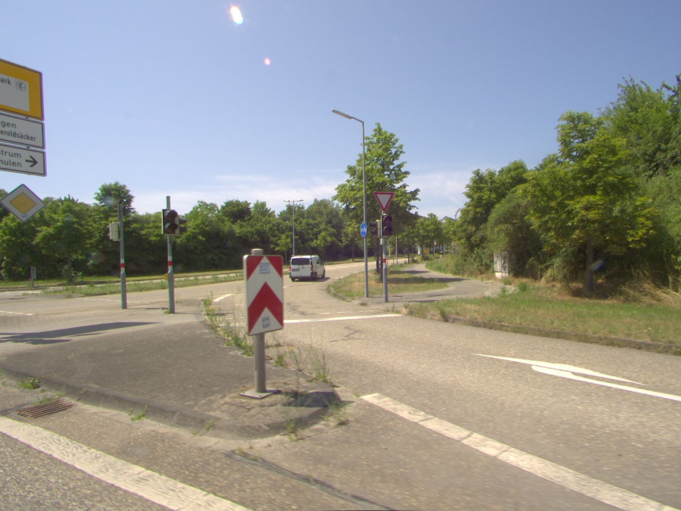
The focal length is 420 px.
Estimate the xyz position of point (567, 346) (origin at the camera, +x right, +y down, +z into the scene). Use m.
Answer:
(4.08, 1.57, 7.24)

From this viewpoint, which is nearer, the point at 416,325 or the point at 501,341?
the point at 501,341

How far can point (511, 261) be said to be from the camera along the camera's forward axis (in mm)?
21081

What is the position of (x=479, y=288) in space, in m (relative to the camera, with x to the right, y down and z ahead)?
(6.60, 1.49, 19.30)

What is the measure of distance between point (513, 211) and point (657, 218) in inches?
272

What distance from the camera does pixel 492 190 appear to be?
27217 mm

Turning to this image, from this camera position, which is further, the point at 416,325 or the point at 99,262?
the point at 99,262

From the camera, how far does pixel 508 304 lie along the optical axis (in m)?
12.2

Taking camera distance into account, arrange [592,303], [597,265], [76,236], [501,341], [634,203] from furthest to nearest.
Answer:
1. [76,236]
2. [597,265]
3. [634,203]
4. [592,303]
5. [501,341]

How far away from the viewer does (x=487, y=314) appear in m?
10.3

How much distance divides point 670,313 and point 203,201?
6534cm

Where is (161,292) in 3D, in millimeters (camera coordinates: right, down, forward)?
(-9657, 1935, 23285)

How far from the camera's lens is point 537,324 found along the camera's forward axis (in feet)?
29.1

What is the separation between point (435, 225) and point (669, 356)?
66799 millimetres

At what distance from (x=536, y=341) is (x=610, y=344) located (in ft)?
4.06

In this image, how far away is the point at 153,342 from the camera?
7681 mm

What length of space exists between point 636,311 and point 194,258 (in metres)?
57.8

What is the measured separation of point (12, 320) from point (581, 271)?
20.0m

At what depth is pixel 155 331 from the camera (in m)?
8.89

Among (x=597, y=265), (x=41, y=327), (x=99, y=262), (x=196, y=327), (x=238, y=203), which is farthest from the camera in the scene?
(x=238, y=203)

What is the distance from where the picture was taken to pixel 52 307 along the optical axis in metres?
16.0

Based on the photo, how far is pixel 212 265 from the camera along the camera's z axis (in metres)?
63.6

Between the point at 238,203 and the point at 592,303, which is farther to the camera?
the point at 238,203
